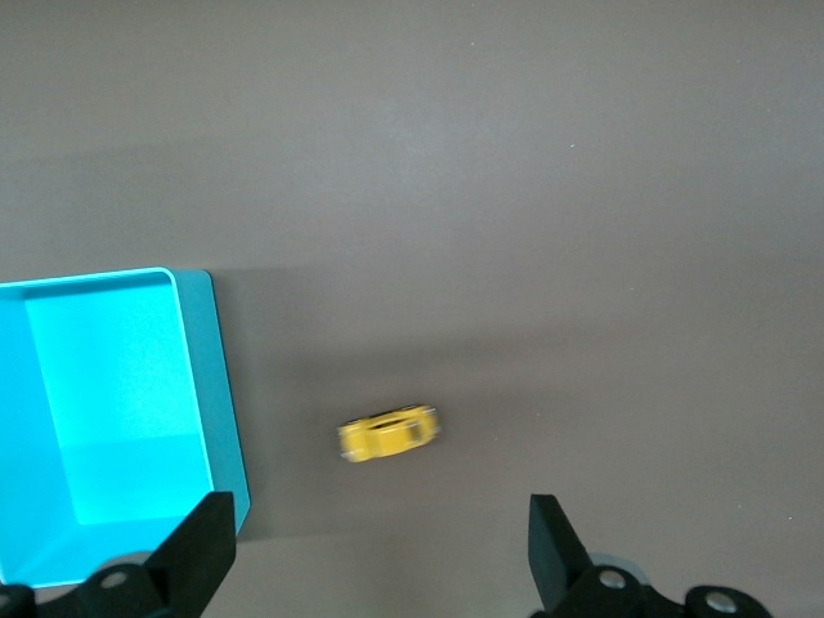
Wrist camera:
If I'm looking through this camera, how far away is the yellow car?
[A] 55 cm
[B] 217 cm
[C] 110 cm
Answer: [A] 55 cm
